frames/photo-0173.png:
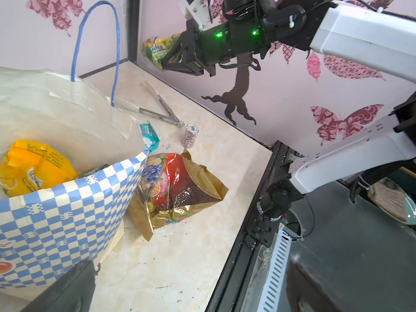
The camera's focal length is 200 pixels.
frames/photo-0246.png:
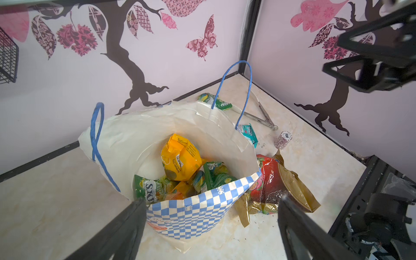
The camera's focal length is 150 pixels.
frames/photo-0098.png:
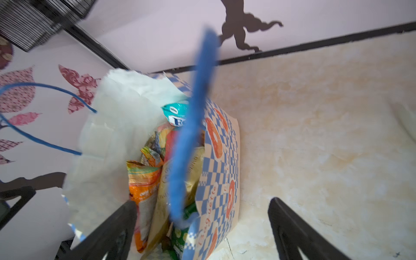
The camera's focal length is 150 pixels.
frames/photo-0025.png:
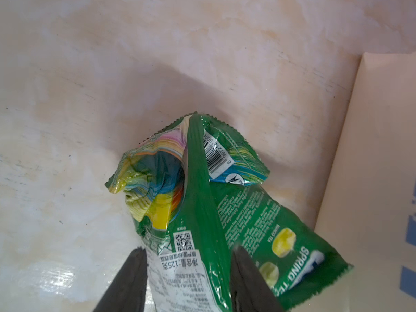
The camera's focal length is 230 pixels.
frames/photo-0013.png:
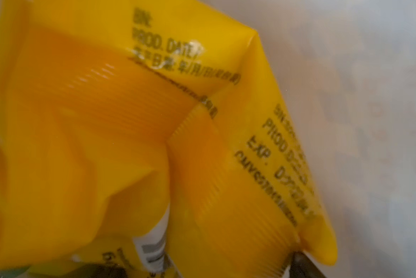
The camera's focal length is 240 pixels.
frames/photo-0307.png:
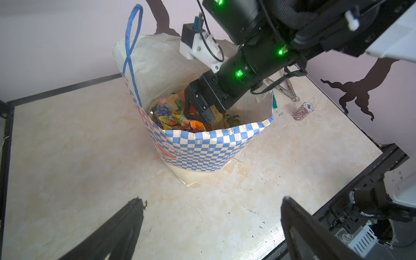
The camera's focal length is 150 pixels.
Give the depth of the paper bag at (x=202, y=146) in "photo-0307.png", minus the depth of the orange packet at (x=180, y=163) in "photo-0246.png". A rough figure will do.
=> -192 millimetres
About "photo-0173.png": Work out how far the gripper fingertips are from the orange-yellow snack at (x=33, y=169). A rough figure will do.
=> 396 millimetres
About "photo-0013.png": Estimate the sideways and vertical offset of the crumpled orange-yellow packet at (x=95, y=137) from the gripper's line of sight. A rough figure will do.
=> left 27 millimetres, then up 61 millimetres
